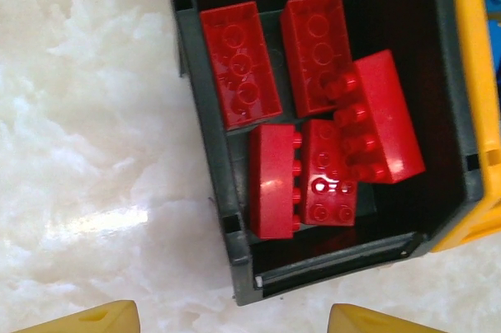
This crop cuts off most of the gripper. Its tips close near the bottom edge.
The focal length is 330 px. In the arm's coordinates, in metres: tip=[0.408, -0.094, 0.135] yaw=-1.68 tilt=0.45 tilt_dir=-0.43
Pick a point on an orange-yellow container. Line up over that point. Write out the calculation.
Orange-yellow container: pixel (489, 144)
Spot straight below the gripper: (205, 248)
Error right in the picture ≈ 0.120 m
Error up in the picture ≈ 0.059 m
Picture right, in the arm's axes = (cos(yaw), sin(yaw)) = (cos(-1.68), sin(-1.68)) = (-0.109, -0.994)
Picture up, in the arm's axes = (-sin(yaw), cos(yaw)) = (0.994, -0.109)
Move = error right * picture right + error up * picture up = 0.120 * (-0.109, -0.994) + 0.059 * (0.994, -0.109) = (0.046, -0.126) m
Goal = tip + move = (0.408, -0.094) + (0.046, -0.126) = (0.454, -0.220) m
Distance to move = sqrt(0.046^2 + (-0.126)^2) = 0.134 m
Lined up already (within 0.02 m)? 0.134 >= 0.02, so no
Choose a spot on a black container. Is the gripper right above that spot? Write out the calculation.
Black container: pixel (404, 218)
Spot straight below the gripper: (205, 248)
Error right in the picture ≈ 0.116 m
Error up in the picture ≈ 0.023 m
Picture right, in the arm's axes = (cos(yaw), sin(yaw)) = (cos(-1.68), sin(-1.68)) = (-0.109, -0.994)
Picture up, in the arm's axes = (-sin(yaw), cos(yaw)) = (0.994, -0.109)
Move = error right * picture right + error up * picture up = 0.116 * (-0.109, -0.994) + 0.023 * (0.994, -0.109) = (0.010, -0.118) m
Goal = tip + move = (0.408, -0.094) + (0.010, -0.118) = (0.418, -0.212) m
Distance to move = sqrt(0.010^2 + (-0.118)^2) = 0.118 m
Lined up (within 0.02 m)? 0.118 >= 0.02, so no
